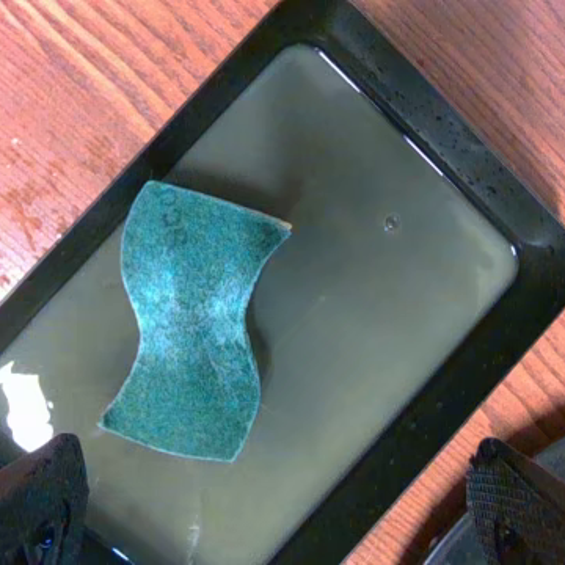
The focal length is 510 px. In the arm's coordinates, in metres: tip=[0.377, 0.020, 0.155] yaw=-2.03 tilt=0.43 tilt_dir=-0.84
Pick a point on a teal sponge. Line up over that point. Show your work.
Teal sponge: pixel (192, 320)
Spot straight below the gripper: (224, 340)
Offset right in the picture: about -0.013 m
Offset up in the picture: about 0.009 m
Picture right, in the arm's axes = (cos(yaw), sin(yaw)) = (cos(-2.03), sin(-2.03)) = (-0.443, -0.896)
Picture up, in the arm's axes = (-sin(yaw), cos(yaw)) = (0.896, -0.443)
Move = offset right * picture right + offset up * picture up = -0.013 * (-0.443, -0.896) + 0.009 * (0.896, -0.443) = (0.014, 0.008) m
Target = tip + move = (0.377, 0.020) + (0.014, 0.008) = (0.391, 0.028) m
Length of the move = sqrt(0.014^2 + 0.008^2) = 0.016 m
Lined up to begin with (within 0.02 m)? 0.016 < 0.02, so yes
